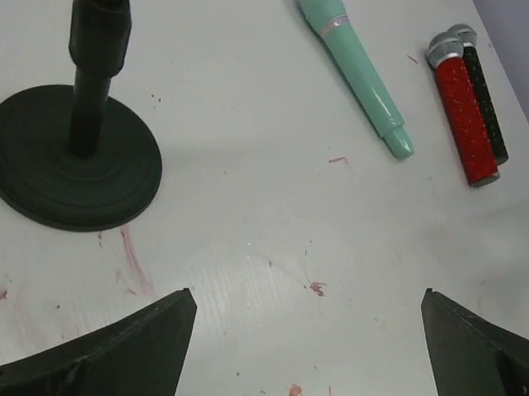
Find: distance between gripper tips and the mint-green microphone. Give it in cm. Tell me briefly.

Right now, the mint-green microphone is 42.0 cm from the gripper tips.

